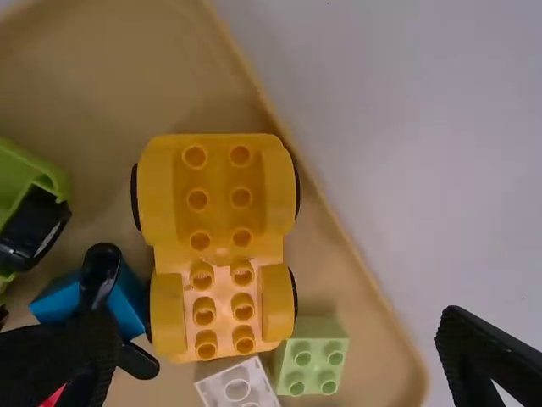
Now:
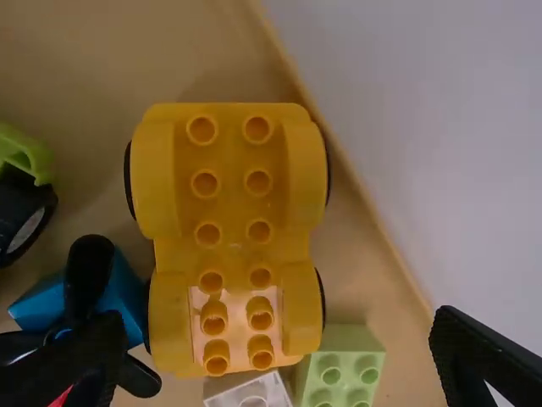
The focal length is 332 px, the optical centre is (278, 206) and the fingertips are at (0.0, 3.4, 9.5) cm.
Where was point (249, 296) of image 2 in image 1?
[234, 292]
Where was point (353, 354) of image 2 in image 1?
[321, 340]
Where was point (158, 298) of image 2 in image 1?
[158, 294]
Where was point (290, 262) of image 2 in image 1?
[268, 263]
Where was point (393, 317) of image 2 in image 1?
[355, 308]
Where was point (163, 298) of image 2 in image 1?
[161, 294]
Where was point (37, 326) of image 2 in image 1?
[55, 319]
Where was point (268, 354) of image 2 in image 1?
[250, 341]
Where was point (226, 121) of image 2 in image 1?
[215, 149]
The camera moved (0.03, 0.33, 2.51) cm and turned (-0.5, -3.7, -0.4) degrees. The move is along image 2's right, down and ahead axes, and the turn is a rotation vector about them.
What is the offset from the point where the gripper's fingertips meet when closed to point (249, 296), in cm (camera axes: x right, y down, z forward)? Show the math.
Same point in image 1: (234, 292)
Lens distortion: small
Without the rotation = (234, 292) rotated by (0.5, 3.7, 0.4) degrees = (255, 288)
Shift in y = 288 - 296 = -8 px, too small to triangulate
Depth by eye ≈ 11.3 cm
Right of the camera = (x - centre x) * depth / focal length = (249 - 278) * 11.3 / 332 = -1.0 cm
Down from the camera = (y - centre y) * depth / focal length = (296 - 206) * 11.3 / 332 = 3.1 cm
Offset = (right, down, depth) - fingertips = (-1.0, 3.1, 11.3) - (0.0, 3.4, 9.5) = (-1.0, -0.3, 1.8) cm
Between the fingers? no
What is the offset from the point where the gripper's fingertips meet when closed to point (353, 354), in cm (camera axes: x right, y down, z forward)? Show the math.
Same point in image 1: (321, 340)
Lens distortion: small
Without the rotation = (321, 340) rotated by (0.5, 3.7, 0.4) degrees = (342, 338)
Shift in y = 338 - 354 = -16 px
Pixels from centre = 338 - 206 = 132 px
Depth = (focal length * move down - pixels from centre * move ahead) / shift = (332 * 0.33 - 132 * 2.51) / (-16) = (109.56 - 331.32) / (-16) = -221.76 / (-16) = 13.9 cm
Right of the camera = (x - centre x) * depth / focal length = (353 - 278) * 13.9 / 332 = 3.1 cm
Down from the camera = (y - centre y) * depth / focal length = (354 - 206) * 13.9 / 332 = 6.2 cm
Offset = (right, down, depth) - fingertips = (3.1, 6.2, 13.9) - (0.0, 3.4, 9.5) = (3.1, 2.8, 4.4) cm
Between the fingers? no
